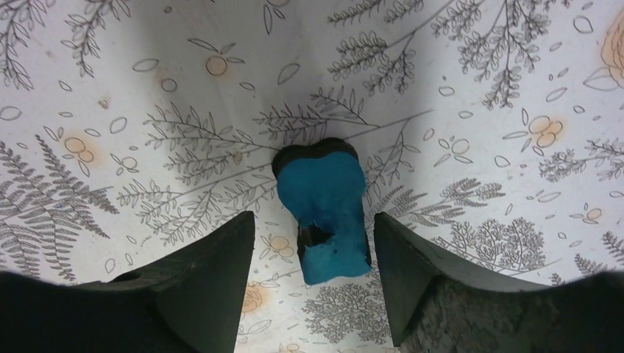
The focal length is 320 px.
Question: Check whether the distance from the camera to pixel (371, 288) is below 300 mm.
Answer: Yes

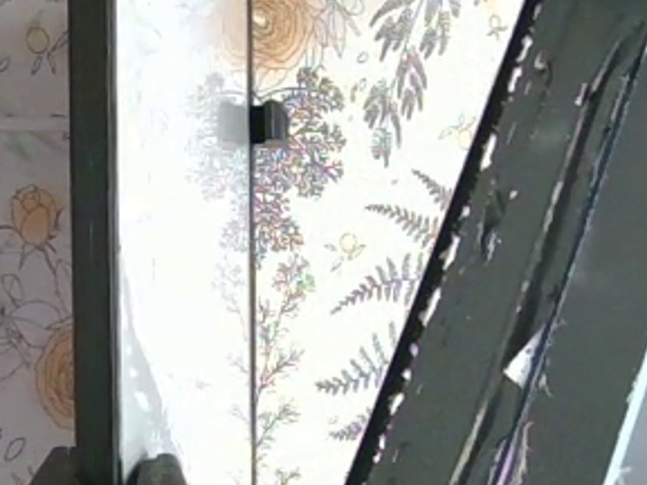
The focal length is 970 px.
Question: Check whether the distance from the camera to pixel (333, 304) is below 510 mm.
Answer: Yes

